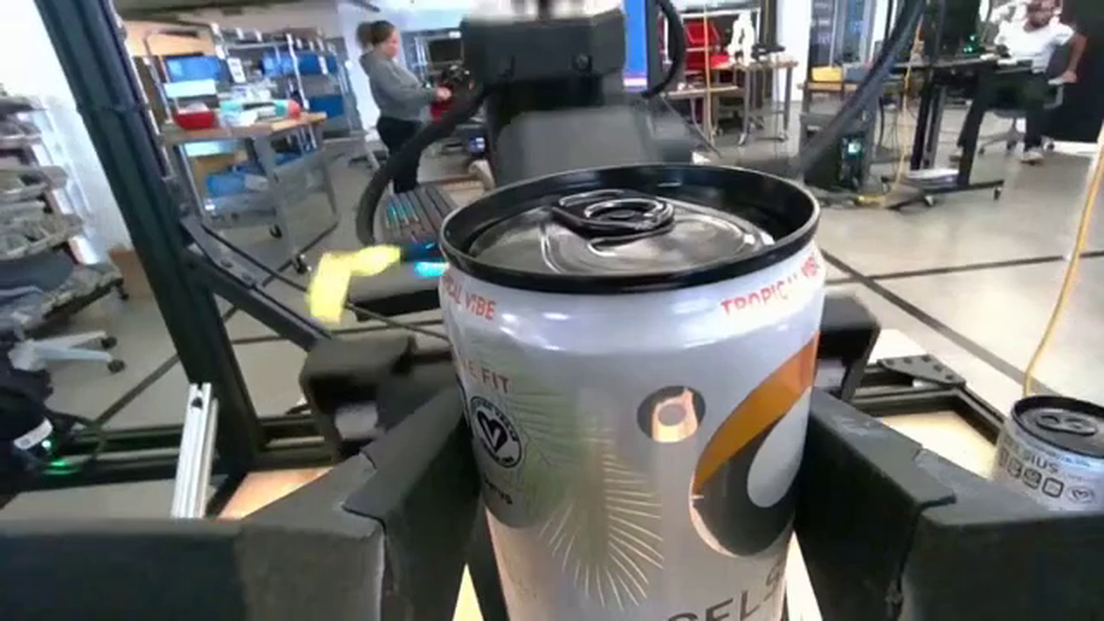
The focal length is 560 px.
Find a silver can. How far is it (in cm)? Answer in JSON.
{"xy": [633, 276], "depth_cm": 6.3}
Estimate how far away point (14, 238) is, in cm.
285.6
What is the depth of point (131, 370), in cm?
253.1
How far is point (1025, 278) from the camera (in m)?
2.897
